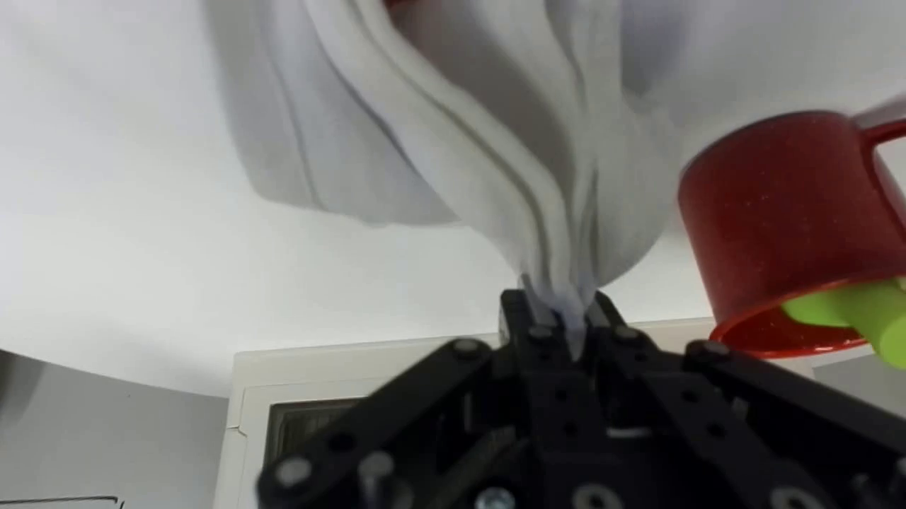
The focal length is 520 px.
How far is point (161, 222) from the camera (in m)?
0.253
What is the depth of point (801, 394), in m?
0.106
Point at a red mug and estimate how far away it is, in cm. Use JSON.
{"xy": [794, 206], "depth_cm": 18.9}
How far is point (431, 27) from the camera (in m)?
0.157
